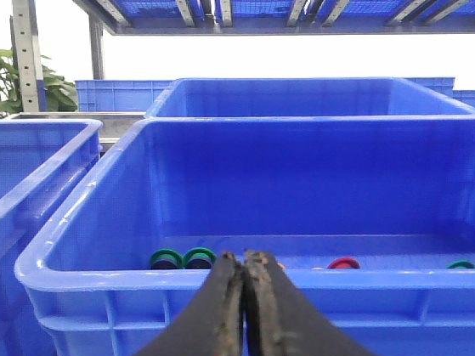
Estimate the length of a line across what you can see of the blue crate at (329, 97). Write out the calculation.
Actual span ≈ 43.0 cm
Edges: (157, 98), (444, 96)
Span in pixels = √((444 - 157)² + (98 - 96)²) = 287 px
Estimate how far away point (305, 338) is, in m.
0.070
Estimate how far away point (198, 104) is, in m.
0.816
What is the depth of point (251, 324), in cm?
10.0
